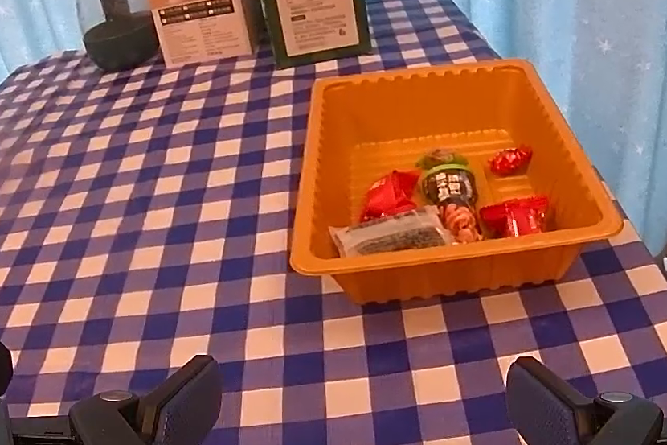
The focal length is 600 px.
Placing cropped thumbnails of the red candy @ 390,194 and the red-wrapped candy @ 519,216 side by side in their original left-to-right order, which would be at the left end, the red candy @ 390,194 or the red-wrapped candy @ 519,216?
The red candy.
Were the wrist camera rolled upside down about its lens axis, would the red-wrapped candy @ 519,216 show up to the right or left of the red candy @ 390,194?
Left.
